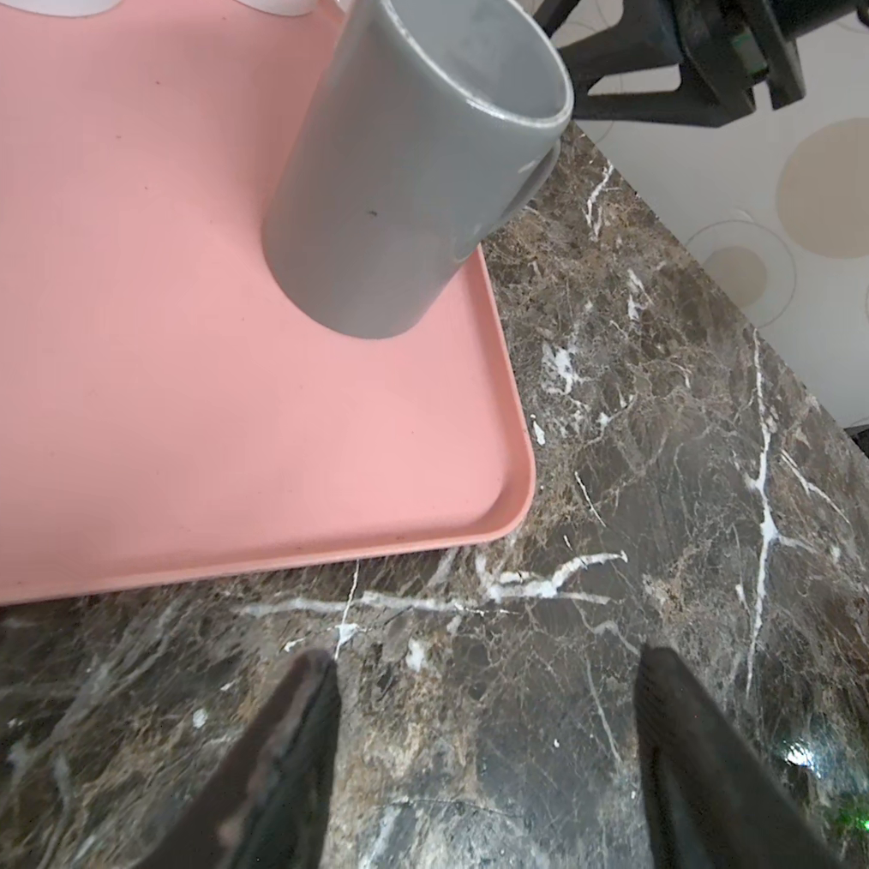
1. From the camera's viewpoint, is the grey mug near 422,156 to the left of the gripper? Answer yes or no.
yes
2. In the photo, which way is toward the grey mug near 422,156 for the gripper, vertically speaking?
up
